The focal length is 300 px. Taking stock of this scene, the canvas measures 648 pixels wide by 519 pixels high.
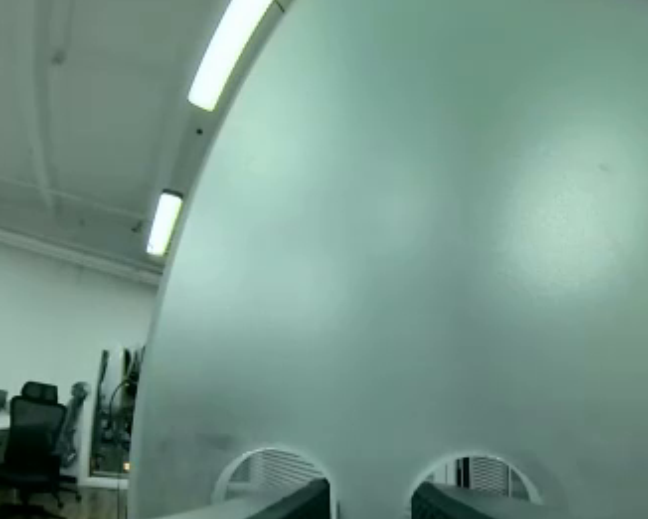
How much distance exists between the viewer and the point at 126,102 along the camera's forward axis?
2.675 m

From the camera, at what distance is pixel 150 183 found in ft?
11.575

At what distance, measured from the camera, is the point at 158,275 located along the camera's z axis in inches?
161.35

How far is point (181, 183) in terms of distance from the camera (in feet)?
12.205

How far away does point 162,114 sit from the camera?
110.11 inches

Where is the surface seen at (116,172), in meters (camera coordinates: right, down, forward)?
(-2.476, -1.131, 3.370)

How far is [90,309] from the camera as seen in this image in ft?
12.123

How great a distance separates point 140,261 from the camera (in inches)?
160.74

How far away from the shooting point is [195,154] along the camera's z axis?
3.334m

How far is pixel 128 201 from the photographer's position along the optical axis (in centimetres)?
377.9
